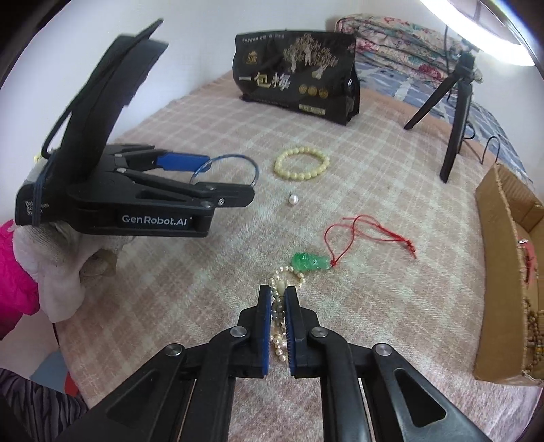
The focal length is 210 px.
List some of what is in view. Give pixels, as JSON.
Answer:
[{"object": "pearl necklace", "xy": [279, 315]}, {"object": "bangle", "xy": [253, 167]}]

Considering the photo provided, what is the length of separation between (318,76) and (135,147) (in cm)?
26.7

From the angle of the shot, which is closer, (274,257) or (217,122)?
(274,257)

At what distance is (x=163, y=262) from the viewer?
0.18 meters

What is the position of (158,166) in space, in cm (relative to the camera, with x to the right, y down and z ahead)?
(-10.9, -6.6, 16.9)

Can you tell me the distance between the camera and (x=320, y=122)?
284 millimetres

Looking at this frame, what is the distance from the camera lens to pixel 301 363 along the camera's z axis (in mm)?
61

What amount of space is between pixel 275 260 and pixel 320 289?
4.3 cm

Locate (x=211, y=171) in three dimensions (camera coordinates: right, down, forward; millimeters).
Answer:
(-74, -78, 235)

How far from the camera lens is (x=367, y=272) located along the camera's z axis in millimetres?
154

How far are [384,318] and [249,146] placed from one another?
246 mm

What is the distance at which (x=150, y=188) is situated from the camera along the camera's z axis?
0.09 metres

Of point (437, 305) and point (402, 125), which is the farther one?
point (402, 125)

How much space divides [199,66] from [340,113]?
43.4 cm

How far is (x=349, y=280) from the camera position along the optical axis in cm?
15.3

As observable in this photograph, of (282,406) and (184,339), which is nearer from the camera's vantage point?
(282,406)

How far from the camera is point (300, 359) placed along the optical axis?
0.207 feet

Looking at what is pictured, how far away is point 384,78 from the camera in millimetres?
507
